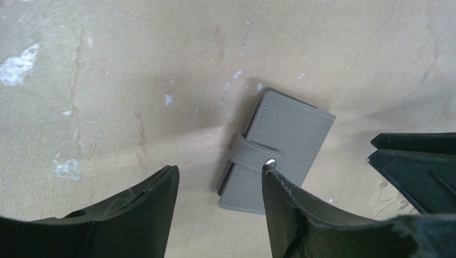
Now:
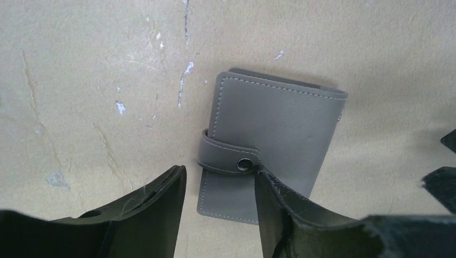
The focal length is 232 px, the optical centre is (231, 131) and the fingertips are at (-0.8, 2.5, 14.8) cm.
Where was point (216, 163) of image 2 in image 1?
[247, 160]
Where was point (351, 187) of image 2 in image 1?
[322, 177]
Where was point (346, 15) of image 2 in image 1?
[341, 58]
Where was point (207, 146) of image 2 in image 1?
[243, 146]
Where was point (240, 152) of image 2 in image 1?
[270, 153]
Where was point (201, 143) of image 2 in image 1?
[237, 142]
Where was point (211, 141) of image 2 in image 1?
[248, 142]
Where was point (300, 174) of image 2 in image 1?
[299, 172]
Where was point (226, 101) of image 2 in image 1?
[267, 114]
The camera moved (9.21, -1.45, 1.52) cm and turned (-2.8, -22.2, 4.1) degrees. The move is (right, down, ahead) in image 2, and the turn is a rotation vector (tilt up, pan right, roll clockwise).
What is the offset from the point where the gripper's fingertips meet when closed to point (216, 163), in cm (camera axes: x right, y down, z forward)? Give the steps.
In image 1: (247, 160)
Lens distortion: small
Without the rotation = (247, 160) rotated by (2.8, 22.2, -4.1) degrees = (346, 146)
Shift in x = 346 - 216 = 130 px
Pixels from centre = 346 - 231 = 115 px
Depth = (focal length * move right - pixels from centre * move ahead) / shift = (232 * 9.21 - 115 * 1.52) / 130 = (2136.72 - 174.8) / 130 = 1961.92 / 130 = 15.1 cm
Right of the camera = (x - centre x) * depth / focal length = (216 - 231) * 15.1 / 232 = -1.0 cm
Down from the camera = (y - centre y) * depth / focal length = (163 - 131) * 15.1 / 232 = 2.1 cm
Offset = (right, down, depth) - fingertips = (-1.0, 2.1, 15.1) - (-0.8, 2.5, 14.8) = (-0.2, -0.4, 0.3) cm
Would closing now pinch that exact spot? maybe
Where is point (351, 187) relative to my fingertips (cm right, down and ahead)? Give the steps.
In image 1: (322, 177)
Lens distortion: small
Without the rotation = (322, 177) rotated by (2.8, 22.2, -4.1) degrees = (454, 164)
Shift in x = 454 - 351 = 103 px
Pixels from centre = 454 - 231 = 223 px
Depth = (focal length * move right - pixels from centre * move ahead) / shift = (232 * 9.21 - 223 * 1.52) / 103 = (2136.72 - 338.96) / 103 = 1797.76 / 103 = 17.5 cm
Right of the camera ≈ 9.2 cm
Down from the camera ≈ 4.3 cm
Offset = (right, down, depth) - fingertips = (9.2, 4.3, 17.5) - (-0.8, 2.5, 14.8) = (10.0, 1.8, 2.7) cm
Would closing now pinch that exact spot? no
